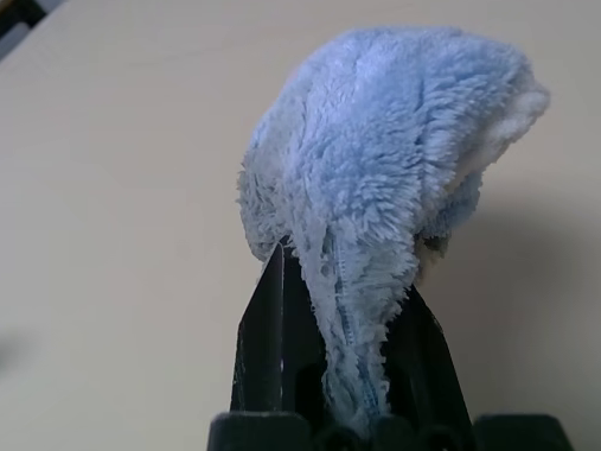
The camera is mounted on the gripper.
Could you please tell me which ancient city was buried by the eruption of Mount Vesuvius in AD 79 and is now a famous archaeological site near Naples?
The city was Pompeii.
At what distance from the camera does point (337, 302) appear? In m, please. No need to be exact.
around 0.08 metres
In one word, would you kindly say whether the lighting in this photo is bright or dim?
Dim
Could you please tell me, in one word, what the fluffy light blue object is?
Cloth
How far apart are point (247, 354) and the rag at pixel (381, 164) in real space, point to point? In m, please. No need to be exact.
around 0.04 metres
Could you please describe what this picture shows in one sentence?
A fluffy light blue cloth is held between the black jaws of a gripper above a plain, pale surface.
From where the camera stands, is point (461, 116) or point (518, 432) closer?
point (518, 432)
